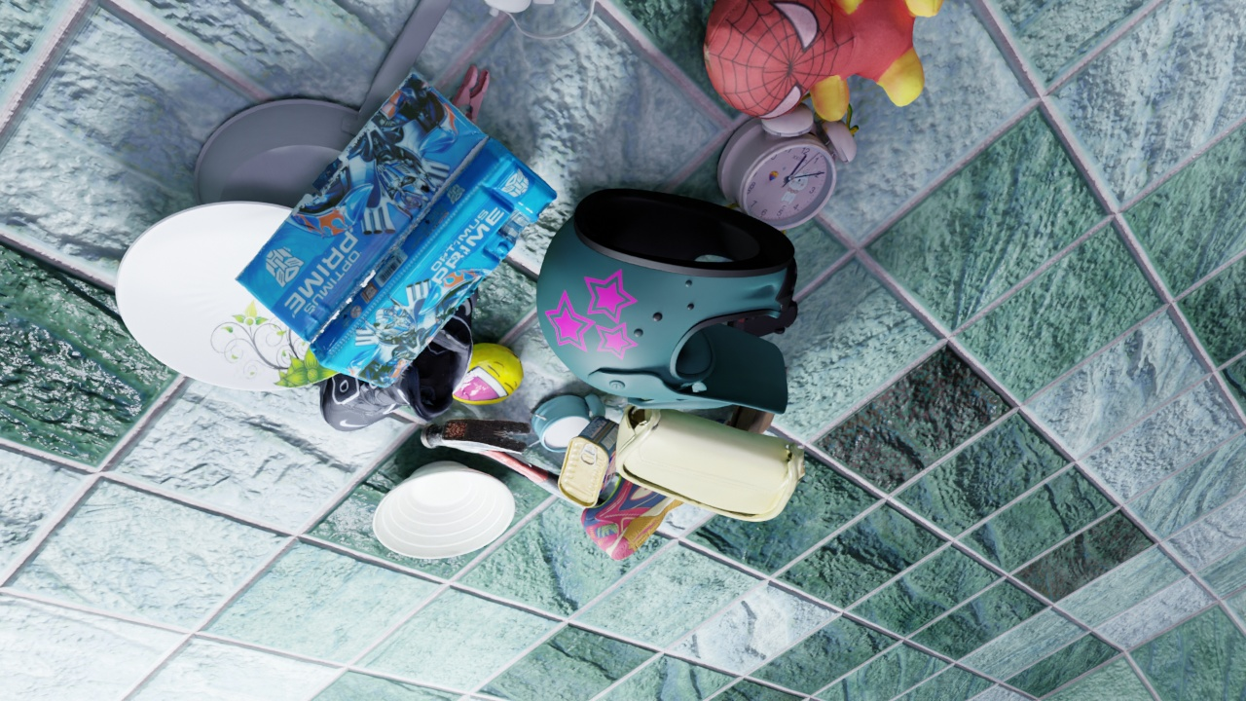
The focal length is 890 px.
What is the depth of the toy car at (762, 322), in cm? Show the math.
Edge pixels: (731, 326), (796, 302)
Actual size ≈ 8.3 cm
Apparent size = √((796 − 731)² + (326 − 302)²) = 69 px
Depth = focal length × actual size / apparent size = 890 × 8.3 / 69 = 107.1 cm
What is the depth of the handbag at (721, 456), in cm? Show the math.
Edge pixels: (617, 439), (796, 487)
Actual size ≈ 21.6 cm
Apparent size = √((796 − 617)² + (487 − 439)²) = 185 px
Depth = focal length × actual size / apparent size = 890 × 21.6 / 185 = 103.9 cm
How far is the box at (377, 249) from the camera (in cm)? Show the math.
Edge pixels: (503, 145), (314, 359)
Actual size ≈ 24.5 cm
Apparent size = √((503 − 314)² + (359 − 145)²) = 286 px
Depth = focal length × actual size / apparent size = 890 × 24.5 / 286 = 76.2 cm
